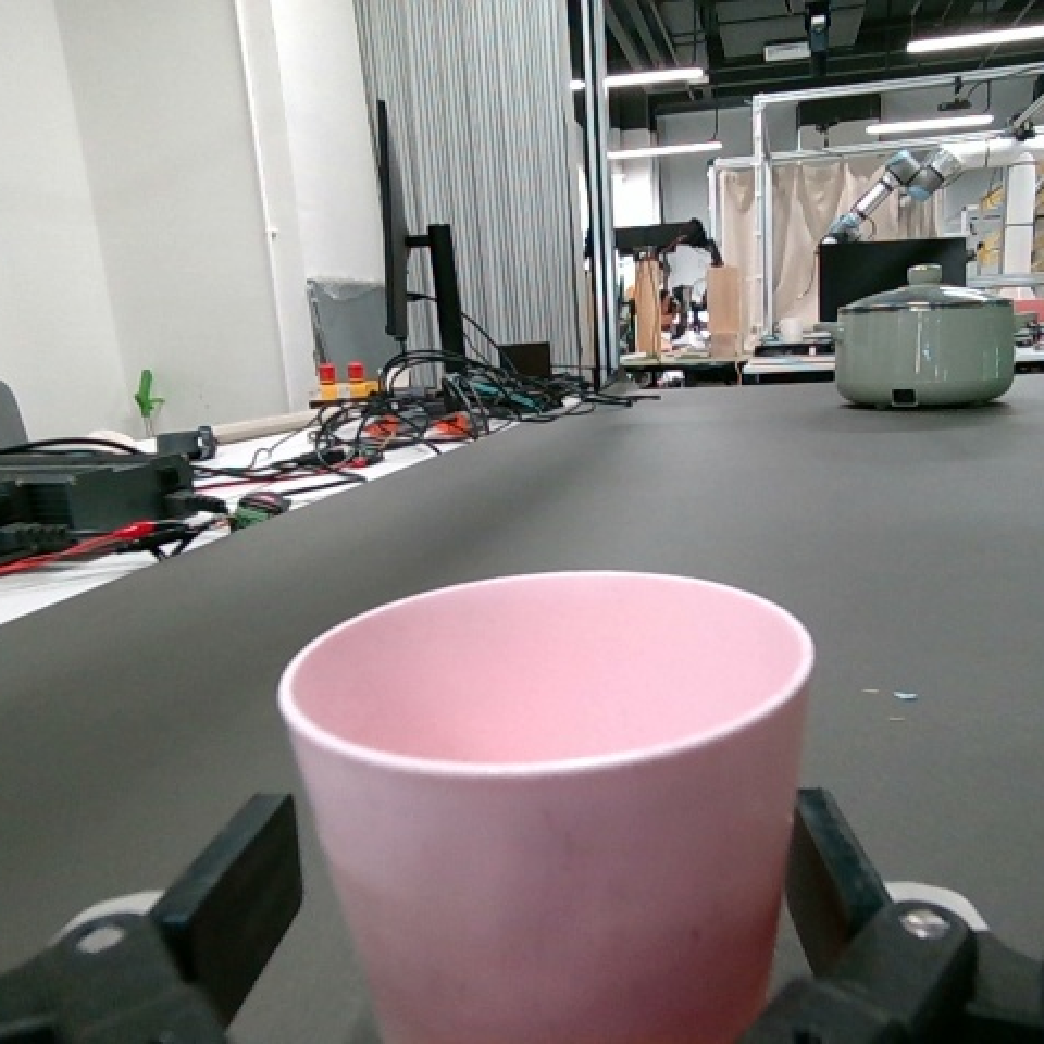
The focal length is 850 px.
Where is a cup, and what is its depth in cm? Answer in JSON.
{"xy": [510, 849], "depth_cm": 9.0}
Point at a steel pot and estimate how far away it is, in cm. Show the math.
Pixel: (925, 342)
Endpoints: (838, 336), (1014, 336)
Size in the image = 1014 - 838 = 176 px
True size: about 23.3 cm
Distance from the camera = focal length * true size / size in the image = 850 * 23.3 / 176 = 112.5 cm
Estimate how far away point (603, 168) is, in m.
1.753
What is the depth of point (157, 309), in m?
2.714
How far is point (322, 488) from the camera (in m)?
0.811
